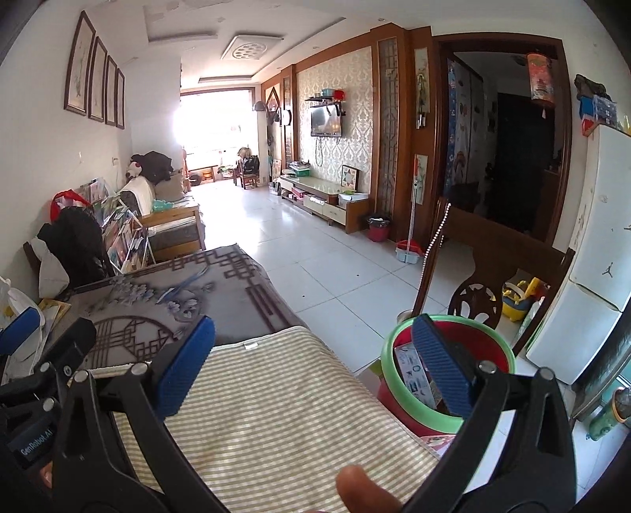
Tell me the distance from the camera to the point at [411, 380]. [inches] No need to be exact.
The point at [411, 380] sits about 13 in away.

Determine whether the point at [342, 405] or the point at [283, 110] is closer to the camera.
I'd say the point at [342, 405].

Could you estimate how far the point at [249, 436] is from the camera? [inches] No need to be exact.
Looks like 10 in.

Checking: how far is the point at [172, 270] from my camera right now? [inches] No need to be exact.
Maybe 26 in.

